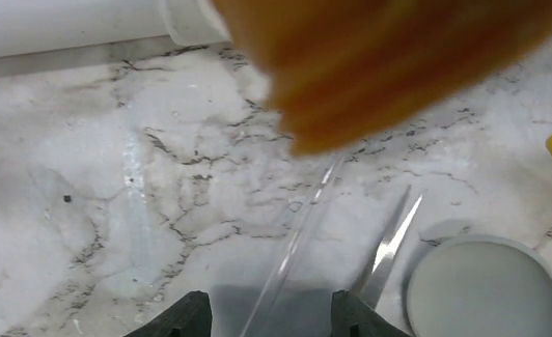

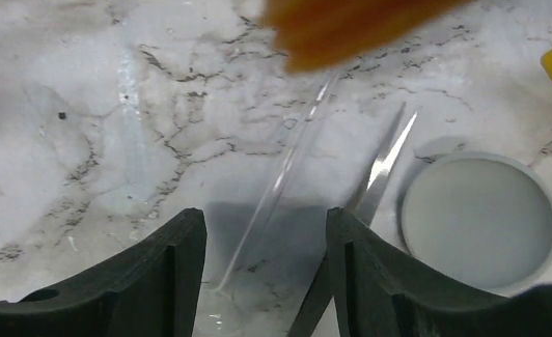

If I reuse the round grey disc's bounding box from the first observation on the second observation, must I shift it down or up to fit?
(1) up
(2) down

1

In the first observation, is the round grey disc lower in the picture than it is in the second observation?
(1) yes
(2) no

1

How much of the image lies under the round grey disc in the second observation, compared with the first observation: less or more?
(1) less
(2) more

2

